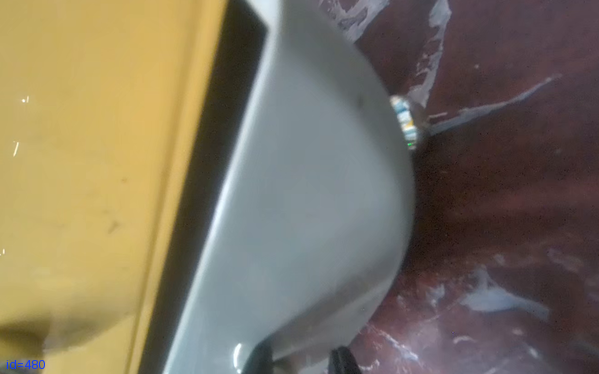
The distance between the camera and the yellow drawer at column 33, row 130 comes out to 6 cm.
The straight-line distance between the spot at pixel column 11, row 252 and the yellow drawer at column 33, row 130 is 3 cm.
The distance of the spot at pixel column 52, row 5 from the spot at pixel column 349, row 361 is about 9 cm.
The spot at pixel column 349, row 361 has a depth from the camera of 8 cm.
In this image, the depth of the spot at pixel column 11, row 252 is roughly 7 cm.
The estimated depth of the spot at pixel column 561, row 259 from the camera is 9 cm.
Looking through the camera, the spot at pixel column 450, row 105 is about 12 cm away.
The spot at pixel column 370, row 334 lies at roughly 15 cm from the camera.
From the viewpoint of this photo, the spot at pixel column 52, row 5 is 5 cm away.
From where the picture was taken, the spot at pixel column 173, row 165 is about 7 cm away.
